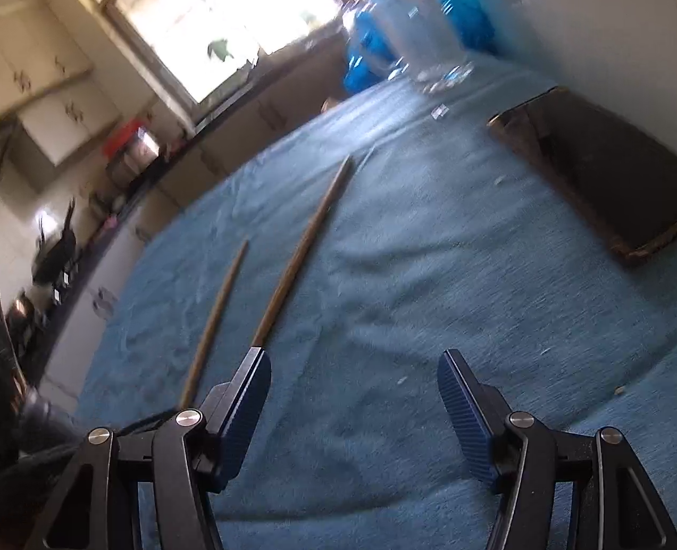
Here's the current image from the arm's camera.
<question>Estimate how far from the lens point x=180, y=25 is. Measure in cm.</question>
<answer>around 141.9 cm</answer>
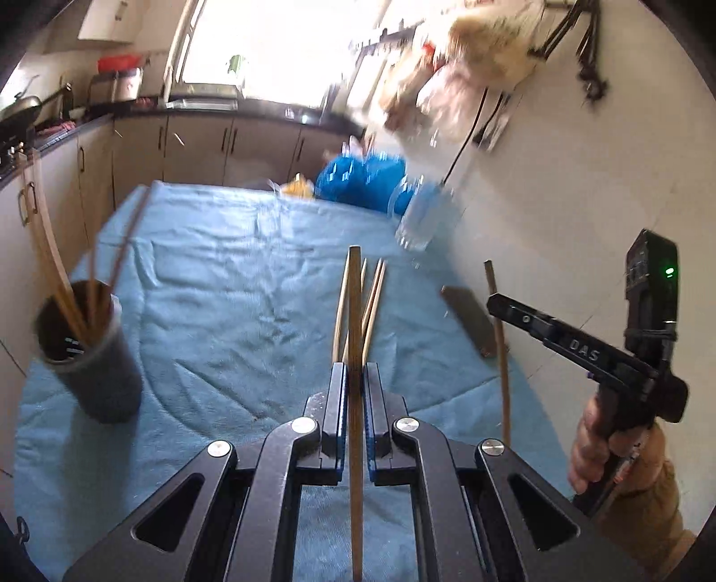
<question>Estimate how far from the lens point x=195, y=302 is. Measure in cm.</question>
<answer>around 29.0 cm</answer>
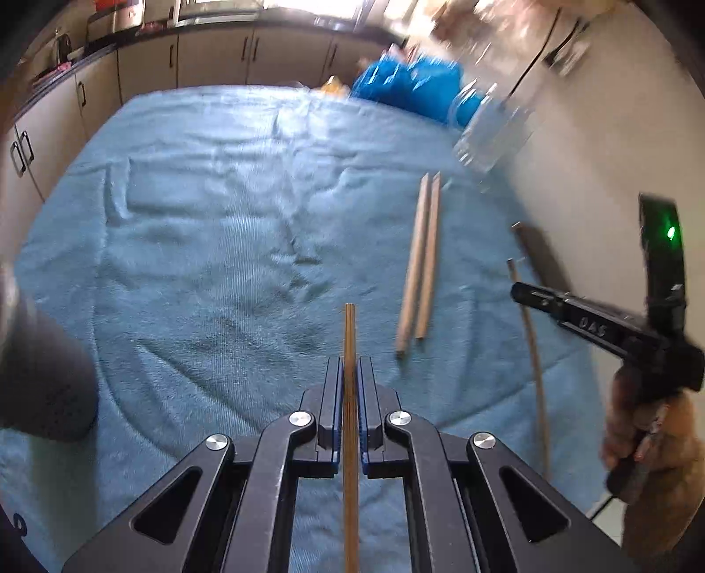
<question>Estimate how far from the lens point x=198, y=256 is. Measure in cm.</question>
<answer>around 17.8 cm</answer>
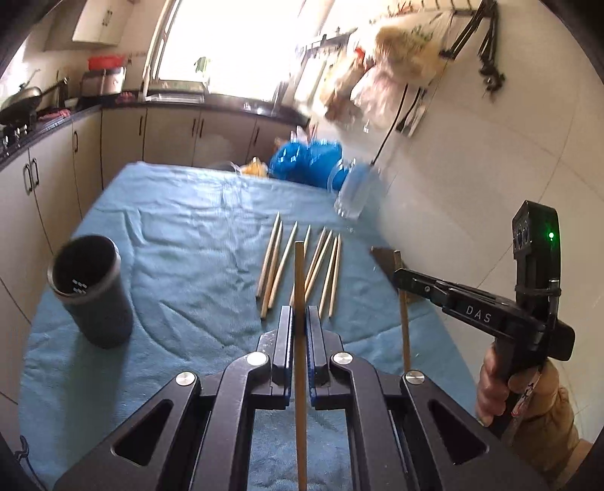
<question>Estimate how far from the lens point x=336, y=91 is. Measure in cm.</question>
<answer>around 86.6 cm</answer>
